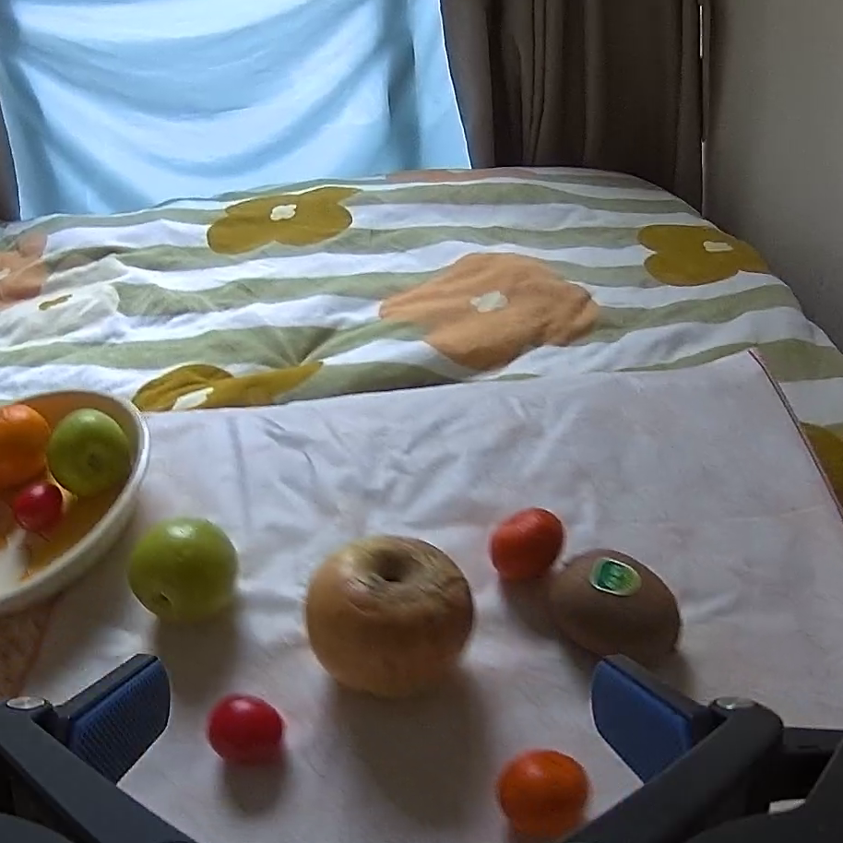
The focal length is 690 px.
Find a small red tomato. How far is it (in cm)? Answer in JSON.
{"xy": [246, 730], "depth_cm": 27.6}
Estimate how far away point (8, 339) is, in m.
1.007
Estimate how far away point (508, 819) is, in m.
0.255
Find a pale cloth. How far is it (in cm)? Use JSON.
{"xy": [692, 471], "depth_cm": 38.5}
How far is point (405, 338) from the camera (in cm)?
84.3
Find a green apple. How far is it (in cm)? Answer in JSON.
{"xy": [184, 563], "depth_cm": 31.8}
